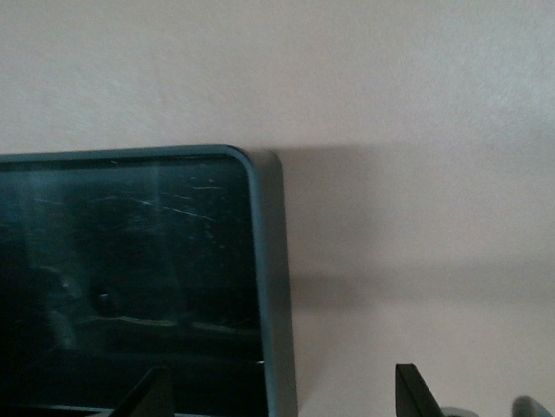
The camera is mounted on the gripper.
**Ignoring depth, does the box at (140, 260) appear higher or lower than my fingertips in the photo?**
In the photo, the box at (140, 260) appears higher than the fingertips.

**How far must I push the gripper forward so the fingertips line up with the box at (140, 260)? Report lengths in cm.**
12.4 centimetres in the pointing direction.

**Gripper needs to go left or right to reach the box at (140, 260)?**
left

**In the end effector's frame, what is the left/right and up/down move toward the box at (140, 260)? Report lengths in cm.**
You'd move 11.4 centimetres left and 2.5 centimetres up.

